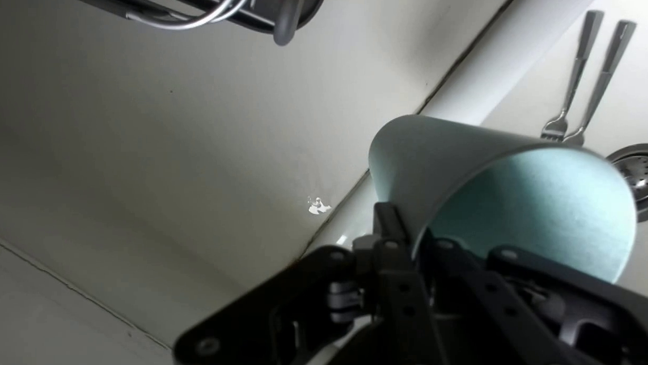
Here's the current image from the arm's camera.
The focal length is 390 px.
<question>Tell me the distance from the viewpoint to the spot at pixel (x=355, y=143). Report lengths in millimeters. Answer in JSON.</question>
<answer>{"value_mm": 338}</answer>
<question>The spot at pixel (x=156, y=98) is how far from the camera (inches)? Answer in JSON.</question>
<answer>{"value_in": 14}</answer>
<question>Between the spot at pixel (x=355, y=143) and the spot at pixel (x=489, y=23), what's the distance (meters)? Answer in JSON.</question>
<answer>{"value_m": 0.14}</answer>
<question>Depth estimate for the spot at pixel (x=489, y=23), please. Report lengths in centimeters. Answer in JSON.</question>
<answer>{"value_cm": 29}</answer>
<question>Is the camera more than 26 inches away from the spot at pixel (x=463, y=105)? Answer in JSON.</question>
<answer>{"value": false}</answer>
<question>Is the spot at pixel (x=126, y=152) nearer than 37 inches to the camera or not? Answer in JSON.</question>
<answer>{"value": true}</answer>
